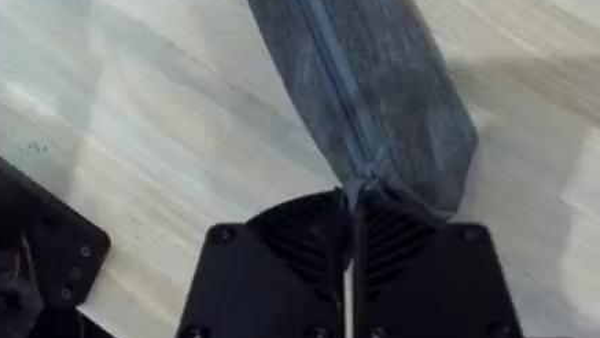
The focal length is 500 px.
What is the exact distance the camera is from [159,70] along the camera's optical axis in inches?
13.83

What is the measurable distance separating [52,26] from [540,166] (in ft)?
1.128

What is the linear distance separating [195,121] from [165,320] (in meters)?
0.152

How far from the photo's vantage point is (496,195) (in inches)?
11.57

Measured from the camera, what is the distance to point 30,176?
401mm

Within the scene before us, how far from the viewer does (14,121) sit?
0.398m

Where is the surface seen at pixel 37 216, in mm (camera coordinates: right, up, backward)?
(-193, -35, -390)

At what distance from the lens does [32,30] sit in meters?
0.379

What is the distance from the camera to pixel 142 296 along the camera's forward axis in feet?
1.272

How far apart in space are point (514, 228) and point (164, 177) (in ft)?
0.778

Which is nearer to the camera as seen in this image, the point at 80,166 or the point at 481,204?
the point at 481,204

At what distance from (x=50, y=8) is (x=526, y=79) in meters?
0.327

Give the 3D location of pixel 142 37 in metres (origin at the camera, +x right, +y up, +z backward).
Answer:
(-0.107, 0.090, -0.351)

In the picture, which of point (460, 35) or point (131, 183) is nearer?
point (460, 35)

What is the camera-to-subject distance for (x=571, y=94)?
271mm

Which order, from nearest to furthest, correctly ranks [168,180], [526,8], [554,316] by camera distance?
[526,8] < [554,316] < [168,180]

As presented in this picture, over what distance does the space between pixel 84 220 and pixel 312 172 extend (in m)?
0.182

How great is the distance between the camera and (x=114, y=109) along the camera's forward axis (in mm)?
368

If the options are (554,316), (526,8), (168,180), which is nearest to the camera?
(526,8)

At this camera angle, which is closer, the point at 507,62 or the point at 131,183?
the point at 507,62

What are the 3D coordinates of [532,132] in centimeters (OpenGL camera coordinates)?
(13.5, 2.1, -28.1)

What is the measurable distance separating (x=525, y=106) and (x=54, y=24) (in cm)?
32.5

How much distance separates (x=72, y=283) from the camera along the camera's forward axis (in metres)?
0.393
